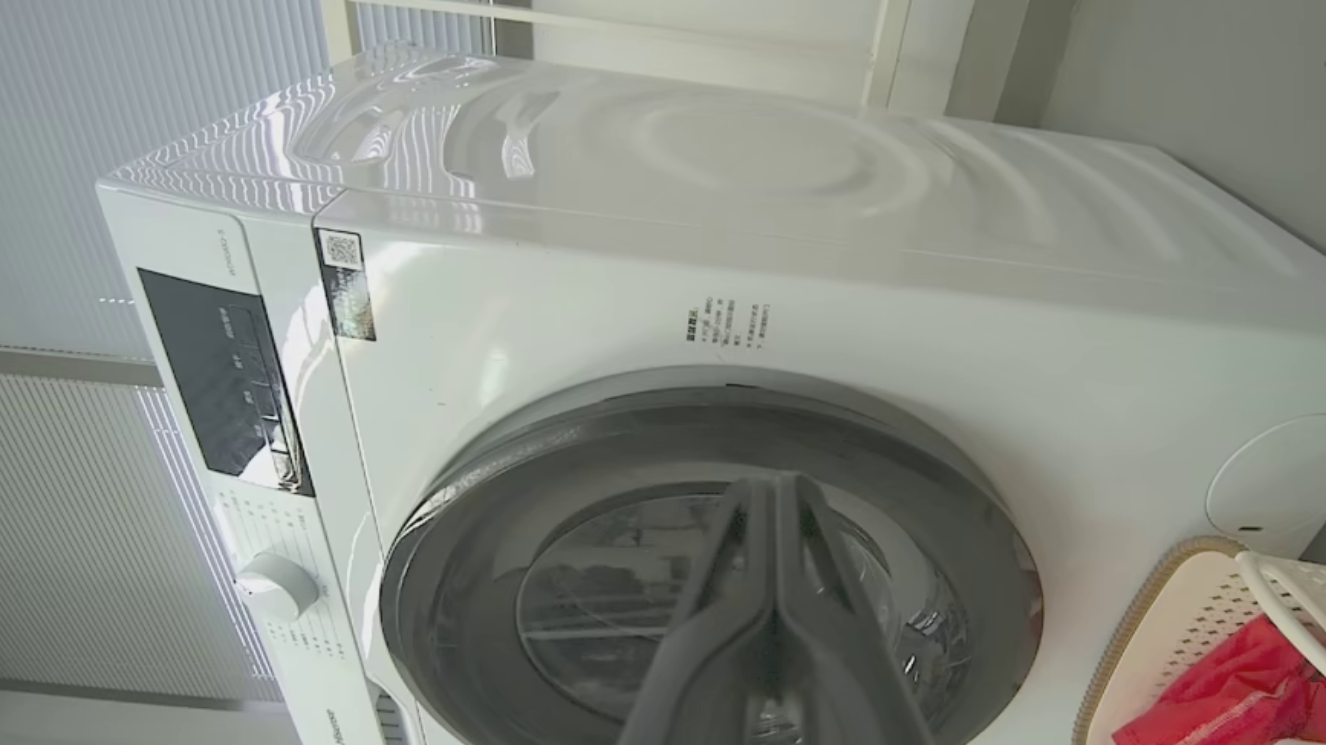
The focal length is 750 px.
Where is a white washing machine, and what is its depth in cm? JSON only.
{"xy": [543, 294], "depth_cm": 42.7}
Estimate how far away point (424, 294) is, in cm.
42.8
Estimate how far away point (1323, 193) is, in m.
0.631
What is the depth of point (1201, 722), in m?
0.545
